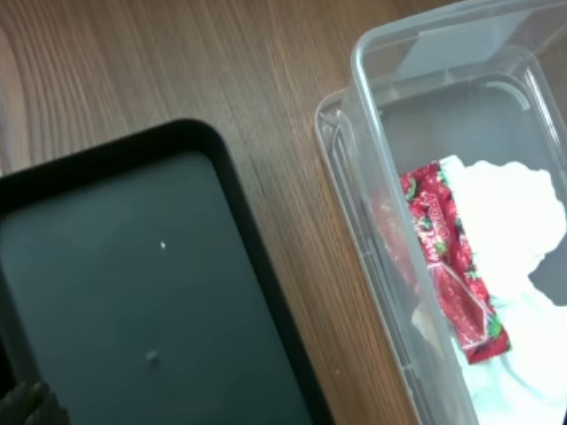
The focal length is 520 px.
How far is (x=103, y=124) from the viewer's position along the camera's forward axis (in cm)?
37.2

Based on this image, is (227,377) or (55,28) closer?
(227,377)

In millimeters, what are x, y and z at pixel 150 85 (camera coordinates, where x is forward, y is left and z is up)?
(380, 94, 90)

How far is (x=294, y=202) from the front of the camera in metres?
0.377

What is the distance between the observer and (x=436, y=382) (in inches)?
13.47

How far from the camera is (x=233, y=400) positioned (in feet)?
1.148

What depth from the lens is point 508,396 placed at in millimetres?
346

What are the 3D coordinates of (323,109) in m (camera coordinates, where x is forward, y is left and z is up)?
(0.390, -0.030, 0.076)

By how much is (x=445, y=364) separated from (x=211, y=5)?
0.300 metres

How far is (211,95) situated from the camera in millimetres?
383

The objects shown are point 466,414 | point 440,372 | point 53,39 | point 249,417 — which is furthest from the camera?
point 53,39

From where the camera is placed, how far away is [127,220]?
362mm

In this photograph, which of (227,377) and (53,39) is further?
(53,39)

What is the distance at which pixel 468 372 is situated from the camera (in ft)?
1.107

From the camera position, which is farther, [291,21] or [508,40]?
[291,21]

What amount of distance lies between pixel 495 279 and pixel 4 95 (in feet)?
1.178

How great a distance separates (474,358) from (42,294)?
0.287m

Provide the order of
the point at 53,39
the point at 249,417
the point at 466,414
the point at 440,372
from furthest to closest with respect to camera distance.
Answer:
the point at 53,39 → the point at 249,417 → the point at 440,372 → the point at 466,414

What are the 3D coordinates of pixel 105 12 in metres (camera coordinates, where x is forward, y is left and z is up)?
(0.385, 0.127, 0.144)

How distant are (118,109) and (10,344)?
17.1 cm

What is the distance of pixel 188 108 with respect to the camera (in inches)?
14.95

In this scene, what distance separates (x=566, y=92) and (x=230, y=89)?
254 mm

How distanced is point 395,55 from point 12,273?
0.936 ft
